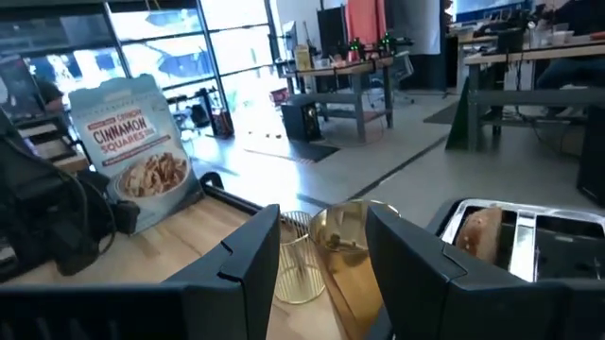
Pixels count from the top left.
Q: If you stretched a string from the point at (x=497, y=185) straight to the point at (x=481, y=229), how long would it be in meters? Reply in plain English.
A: About 2.67 m.
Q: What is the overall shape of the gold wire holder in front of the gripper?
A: Roughly cylindrical
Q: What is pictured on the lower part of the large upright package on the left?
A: A bowl of cereal squares
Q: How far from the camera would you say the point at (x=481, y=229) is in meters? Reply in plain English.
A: About 0.19 m from the camera.
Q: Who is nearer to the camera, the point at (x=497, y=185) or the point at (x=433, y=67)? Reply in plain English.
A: The nearer one is the point at (x=497, y=185).
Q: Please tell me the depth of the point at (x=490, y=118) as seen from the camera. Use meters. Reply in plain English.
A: 3.21 m or so.
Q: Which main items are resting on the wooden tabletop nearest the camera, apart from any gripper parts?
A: A cereal bag, a gold wire holder, a shiny gold bowl-like object and a metal tray
